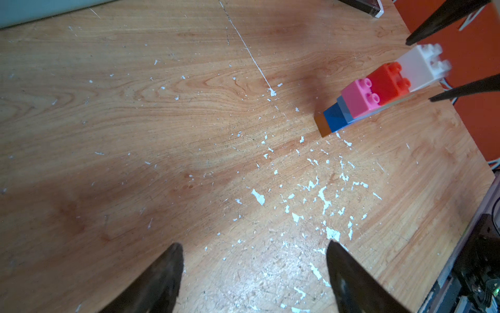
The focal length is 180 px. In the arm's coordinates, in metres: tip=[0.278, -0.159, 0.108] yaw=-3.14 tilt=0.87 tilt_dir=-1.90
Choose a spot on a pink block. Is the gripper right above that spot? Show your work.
Pink block: pixel (362, 101)
Spot straight below the gripper: (219, 235)
Offset right in the picture ≈ 0.121 m
Offset up in the picture ≈ 0.120 m
Picture right, in the arm's axes = (cos(yaw), sin(yaw)) = (cos(-3.14), sin(-3.14)) = (-1.000, -0.002)
Picture up, in the arm's axes = (-sin(yaw), cos(yaw)) = (0.002, -1.000)
Move = offset right × picture right + offset up × picture up = 0.121 × (-1.000, -0.002) + 0.120 × (0.002, -1.000) = (-0.121, -0.120) m
Target = tip + move = (0.278, -0.159) + (-0.121, -0.120) = (0.157, -0.279) m
Distance to move = √((-0.121)² + (-0.120)²) = 0.170 m
Lined up (within 0.02 m)? 0.170 ≥ 0.02, so no
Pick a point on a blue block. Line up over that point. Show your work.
Blue block: pixel (336, 120)
Spot straight below the gripper: (219, 235)
Offset right in the picture ≈ 0.142 m
Offset up in the picture ≈ 0.132 m
Picture right, in the arm's axes = (cos(yaw), sin(yaw)) = (cos(-3.14), sin(-3.14)) = (-1.000, -0.002)
Picture up, in the arm's axes = (-sin(yaw), cos(yaw)) = (0.002, -1.000)
Move = offset right × picture right + offset up × picture up = 0.142 × (-1.000, -0.002) + 0.132 × (0.002, -1.000) = (-0.142, -0.132) m
Target = tip + move = (0.278, -0.159) + (-0.142, -0.132) = (0.136, -0.291) m
Distance to move = √((-0.142)² + (-0.132)²) = 0.194 m
Lined up before moving (within 0.02 m)? 0.194 ≥ 0.02, so no
